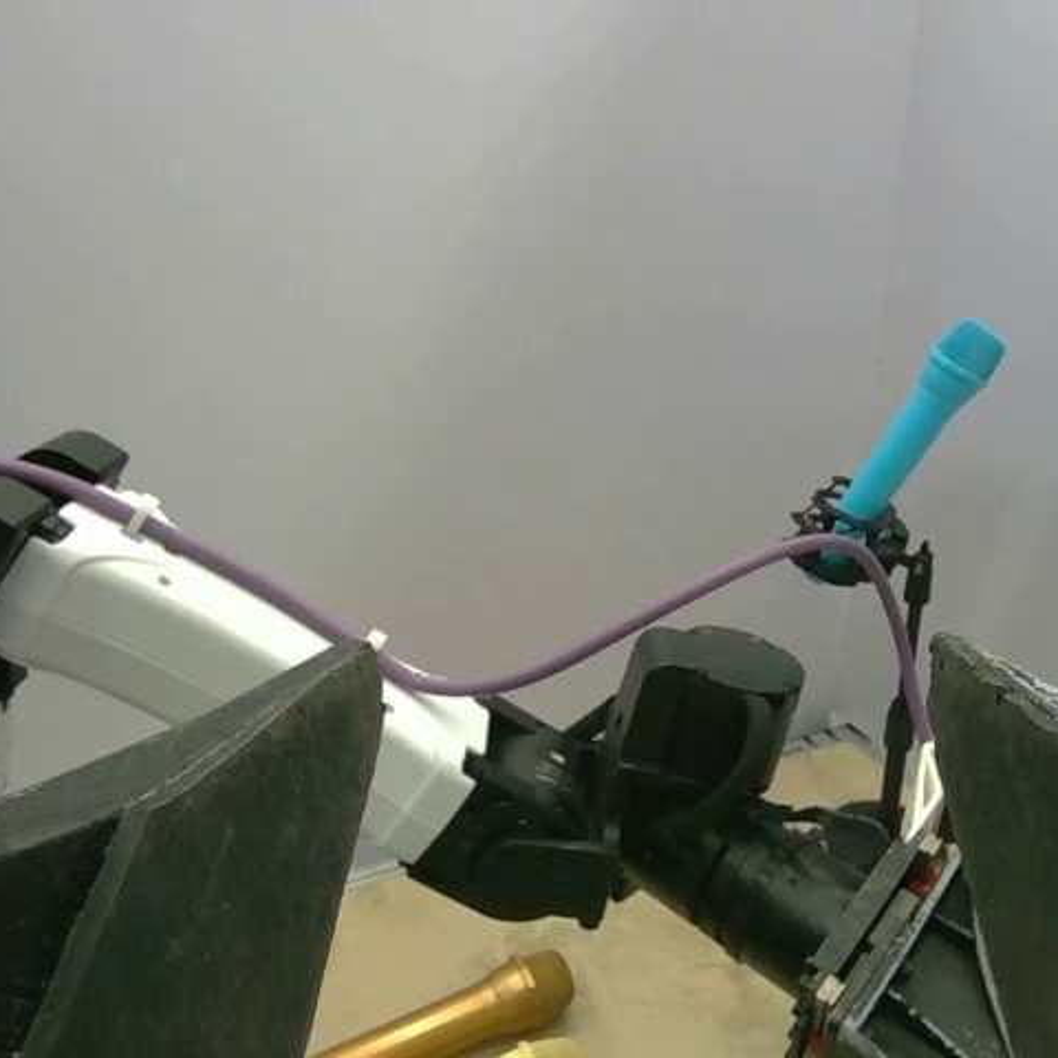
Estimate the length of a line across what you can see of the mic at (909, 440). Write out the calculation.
Physical size: about 17.0 cm
Opposite edges: (858, 518), (986, 326)
Size in the image = sqrt((986 - 858)^2 + (518 - 326)^2) = 231 px
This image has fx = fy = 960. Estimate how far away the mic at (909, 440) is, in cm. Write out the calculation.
Distance from the camera = focal length * physical size / size in the image = 960 * 17.0 / 231 = 70.6 cm
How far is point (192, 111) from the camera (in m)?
0.610
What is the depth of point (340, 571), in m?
0.755
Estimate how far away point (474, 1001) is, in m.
0.624
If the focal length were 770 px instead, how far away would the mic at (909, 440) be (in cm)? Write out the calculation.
Distance from the camera = focal length * physical size / size in the image = 770 * 17.0 / 231 = 56.7 cm
